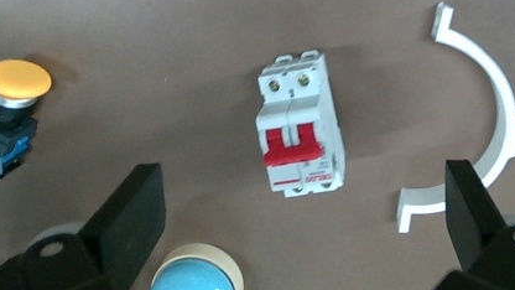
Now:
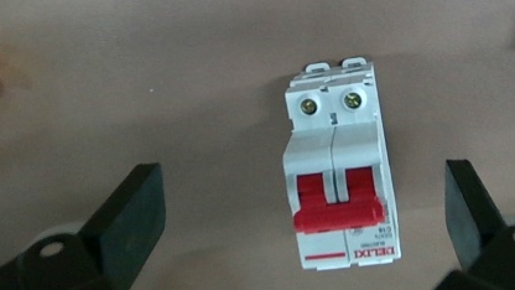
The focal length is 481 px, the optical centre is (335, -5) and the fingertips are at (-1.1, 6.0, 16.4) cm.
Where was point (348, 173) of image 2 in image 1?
[298, 127]
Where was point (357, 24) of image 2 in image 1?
[311, 26]
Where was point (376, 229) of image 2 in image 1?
[318, 163]
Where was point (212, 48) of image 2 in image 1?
[207, 48]
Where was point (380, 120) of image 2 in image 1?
[329, 95]
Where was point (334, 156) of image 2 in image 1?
[289, 116]
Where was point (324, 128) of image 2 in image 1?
[285, 100]
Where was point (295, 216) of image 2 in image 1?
[265, 155]
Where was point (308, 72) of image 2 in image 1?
[277, 62]
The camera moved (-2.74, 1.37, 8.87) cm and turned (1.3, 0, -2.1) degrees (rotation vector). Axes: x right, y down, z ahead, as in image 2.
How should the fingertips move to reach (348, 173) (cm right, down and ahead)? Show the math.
In image 1: (298, 127)
Lens distortion: small
Corrected for the turn = (298, 127) rotated by (-1.3, 0, 2.1) degrees = (293, 137)
Disparity in x = 293 − 348 = -55 px
Pixels from centre = 293 − 335 = -42 px
Depth = (focal length × move right − pixels from centre × move ahead) / disparity = (481 × (-2.74) − (-42) × 8.87) / (-55) = (-1317.94 − (-372.54)) / (-55) = -945.4 / (-55) = 17.2 cm
Right of the camera = (x − centre x) × depth / focal length = (348 − 335) × 17.2 / 481 = 0.5 cm
Down from the camera = (y − centre y) × depth / focal length = (173 − (-5)) × 17.2 / 481 = 6.4 cm
Offset = (right, down, depth) − fingertips = (0.5, 6.4, 17.2) − (-1.1, 6.0, 16.4) = (1.6, 0.4, 0.8) cm
Is that point where the fingertips would close? maybe
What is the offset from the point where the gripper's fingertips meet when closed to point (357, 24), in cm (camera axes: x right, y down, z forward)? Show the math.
In image 1: (311, 26)
Lens distortion: small
Corrected for the turn = (311, 26) rotated by (-1.3, 0, 2.1) degrees = (310, 36)
Disparity in x = 310 − 357 = -47 px
Pixels from centre = 310 − 335 = -25 px
Depth = (focal length × move right − pixels from centre × move ahead) / disparity = (481 × (-2.74) − (-25) × 8.87) / (-47) = (-1317.94 − (-221.75)) / (-47) = -1096.19 / (-47) = 23.3 cm
Right of the camera = (x − centre x) × depth / focal length = (357 − 335) × 23.3 / 481 = 1.1 cm
Down from the camera = (y − centre y) × depth / focal length = (24 − (-5)) × 23.3 / 481 = 1.4 cm
Offset = (right, down, depth) − fingertips = (1.1, 1.4, 23.3) − (-1.1, 6.0, 16.4) = (2.2, -4.6, 6.9) cm
Is that point where the fingertips would close? no
